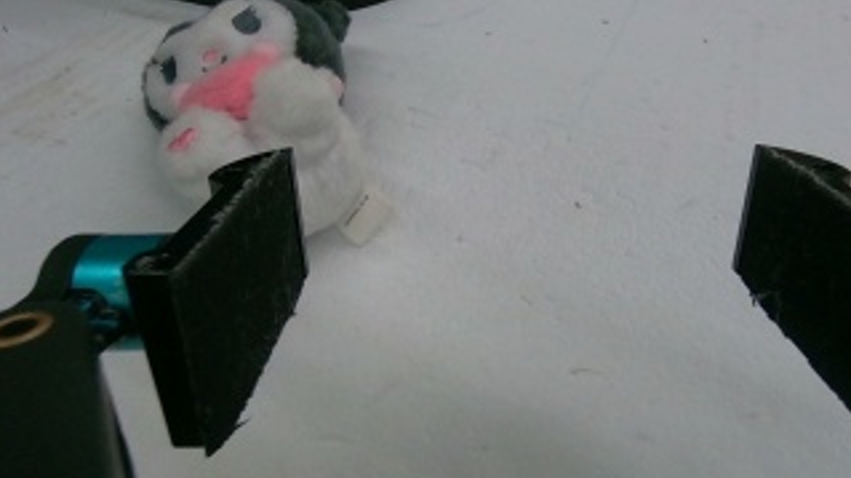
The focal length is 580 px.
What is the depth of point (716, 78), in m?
0.25
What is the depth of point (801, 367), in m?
0.15
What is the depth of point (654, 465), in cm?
13.3
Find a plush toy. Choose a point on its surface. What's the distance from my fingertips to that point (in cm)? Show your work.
Where the fingertips would meet: at (519, 246), depth: about 11.2 cm
Plush toy: at (244, 70), depth: about 15.8 cm
Ahead = object depth - fingertip depth = 15.8 - 11.2 = 4.6 cm
Right of the fingertips: about -7.1 cm
Down from the fingertips: about -4.5 cm
Total distance = sqrt(ahead^2 + right^2 + down^2) = sqrt(4.6^2 + (-7.1)^2 + (-4.5)^2) = 9.6 cm
